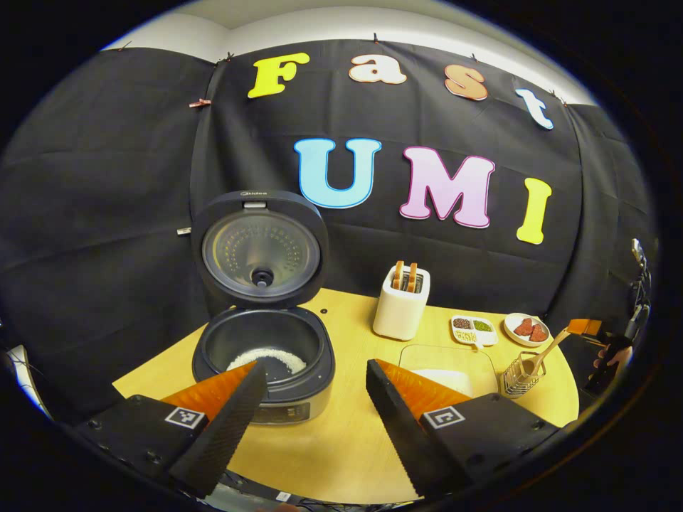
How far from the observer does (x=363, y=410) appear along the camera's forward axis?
1.106ft

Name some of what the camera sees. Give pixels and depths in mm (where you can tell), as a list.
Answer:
- holder (521, 377)
- rice cooker (281, 395): 232 mm

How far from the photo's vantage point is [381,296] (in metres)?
0.567

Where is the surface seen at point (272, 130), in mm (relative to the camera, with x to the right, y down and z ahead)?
(-275, -608, 795)

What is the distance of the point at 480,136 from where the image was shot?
25.06 inches

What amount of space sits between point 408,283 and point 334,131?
0.678m

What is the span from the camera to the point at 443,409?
6.7cm

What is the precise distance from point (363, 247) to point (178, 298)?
84.2 cm

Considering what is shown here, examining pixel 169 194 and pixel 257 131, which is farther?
pixel 257 131

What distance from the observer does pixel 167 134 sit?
623 mm

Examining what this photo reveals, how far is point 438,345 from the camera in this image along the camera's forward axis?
542 mm

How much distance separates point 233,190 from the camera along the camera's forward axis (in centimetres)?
85.9

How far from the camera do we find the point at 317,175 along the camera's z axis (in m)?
0.809

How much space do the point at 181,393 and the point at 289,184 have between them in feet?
2.877

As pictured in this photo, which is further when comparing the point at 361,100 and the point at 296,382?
the point at 361,100

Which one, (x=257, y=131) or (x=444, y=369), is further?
(x=257, y=131)

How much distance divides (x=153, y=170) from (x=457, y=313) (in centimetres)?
131.3

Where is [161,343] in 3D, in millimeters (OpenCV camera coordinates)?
(-775, 439, 689)
